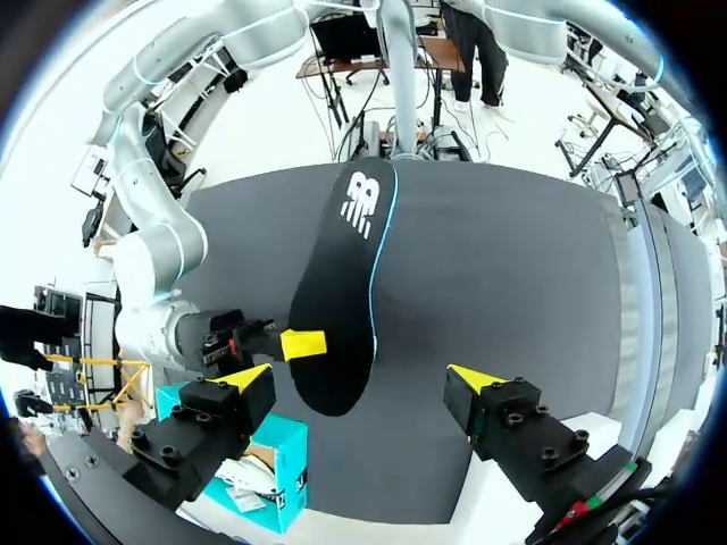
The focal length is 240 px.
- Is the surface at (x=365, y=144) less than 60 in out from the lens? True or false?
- True
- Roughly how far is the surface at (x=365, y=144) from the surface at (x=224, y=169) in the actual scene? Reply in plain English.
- Around 61.4 in, point to point.
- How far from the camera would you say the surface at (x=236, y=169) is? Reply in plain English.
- Its depth is about 71.5 in.
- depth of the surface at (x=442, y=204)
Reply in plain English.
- I'd say 21.1 in.
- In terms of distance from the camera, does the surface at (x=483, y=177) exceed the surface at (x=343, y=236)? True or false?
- True
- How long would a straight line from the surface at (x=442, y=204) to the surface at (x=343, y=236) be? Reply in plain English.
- About 16.3 in apart.
